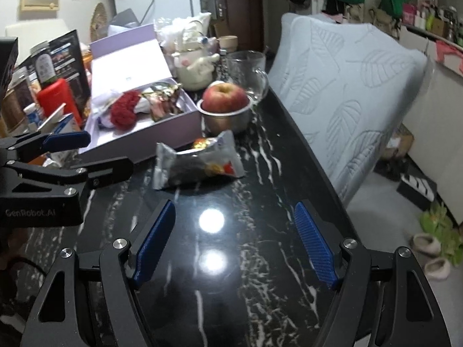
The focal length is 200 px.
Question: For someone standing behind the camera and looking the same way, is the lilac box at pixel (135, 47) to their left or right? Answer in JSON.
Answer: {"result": "left"}

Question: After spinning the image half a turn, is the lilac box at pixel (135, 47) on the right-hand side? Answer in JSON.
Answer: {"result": "yes"}

